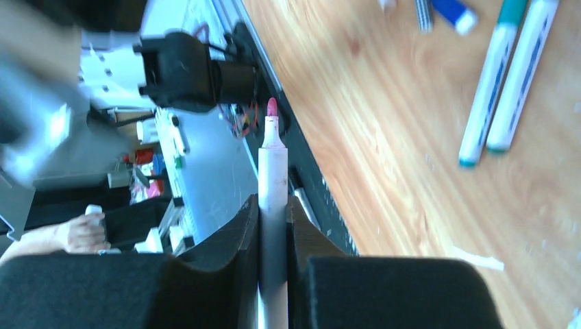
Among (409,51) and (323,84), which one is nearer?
(409,51)

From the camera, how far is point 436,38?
0.22m

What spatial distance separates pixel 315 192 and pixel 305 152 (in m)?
0.05

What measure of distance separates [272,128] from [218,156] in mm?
448

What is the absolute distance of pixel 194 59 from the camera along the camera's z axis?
1.092 feet

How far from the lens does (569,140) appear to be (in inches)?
6.66

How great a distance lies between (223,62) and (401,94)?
0.763ft

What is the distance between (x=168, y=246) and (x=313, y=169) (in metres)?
0.77

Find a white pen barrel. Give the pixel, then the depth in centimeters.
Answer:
(272, 171), 13.7 centimeters

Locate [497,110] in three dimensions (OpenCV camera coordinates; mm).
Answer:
(137, -34, 190)

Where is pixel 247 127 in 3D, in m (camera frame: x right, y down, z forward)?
(-0.060, -0.054, 0.445)

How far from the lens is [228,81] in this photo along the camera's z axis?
1.236 ft

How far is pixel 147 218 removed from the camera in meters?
2.07

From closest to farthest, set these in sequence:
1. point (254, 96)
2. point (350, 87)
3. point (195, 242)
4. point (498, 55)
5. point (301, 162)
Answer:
point (498, 55) < point (350, 87) < point (301, 162) < point (254, 96) < point (195, 242)

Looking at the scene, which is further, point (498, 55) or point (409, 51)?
point (409, 51)

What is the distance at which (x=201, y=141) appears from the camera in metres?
0.64

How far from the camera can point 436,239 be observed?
23.9 centimetres

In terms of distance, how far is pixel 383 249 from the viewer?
0.28 m
